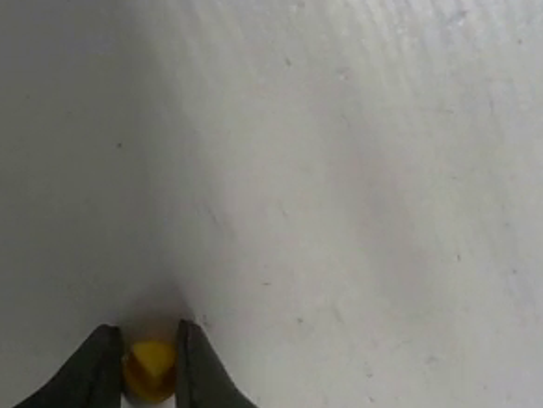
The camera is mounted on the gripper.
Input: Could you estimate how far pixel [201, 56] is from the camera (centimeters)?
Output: 12.1
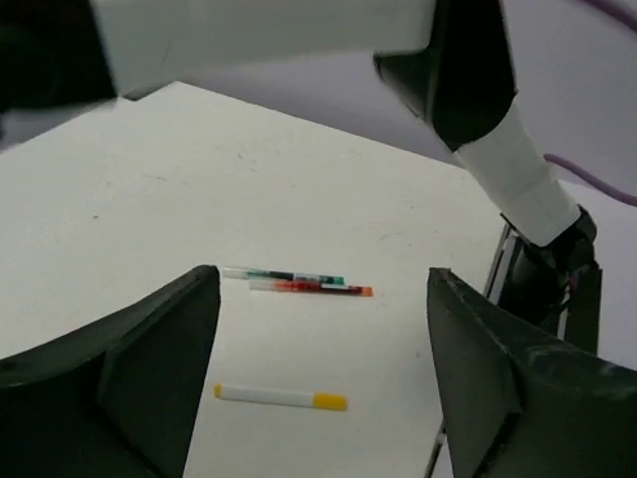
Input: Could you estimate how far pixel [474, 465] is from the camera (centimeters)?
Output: 9.6
